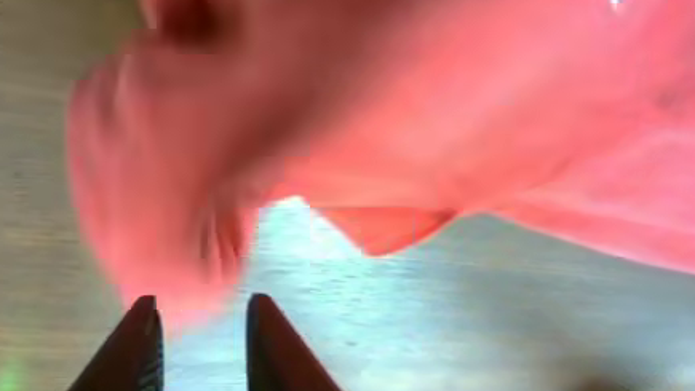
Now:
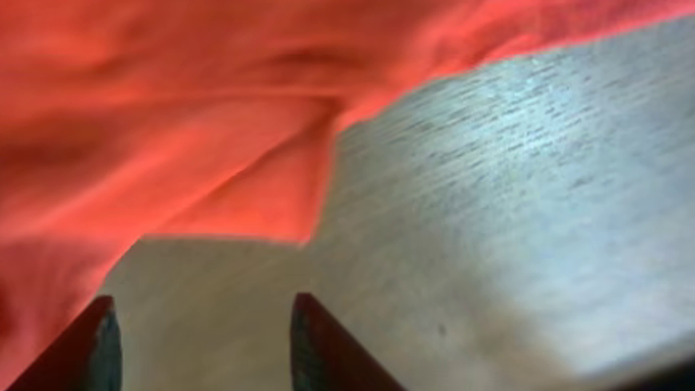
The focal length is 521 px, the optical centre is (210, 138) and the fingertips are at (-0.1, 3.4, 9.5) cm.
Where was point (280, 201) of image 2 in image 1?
[387, 232]
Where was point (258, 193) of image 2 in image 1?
[383, 221]
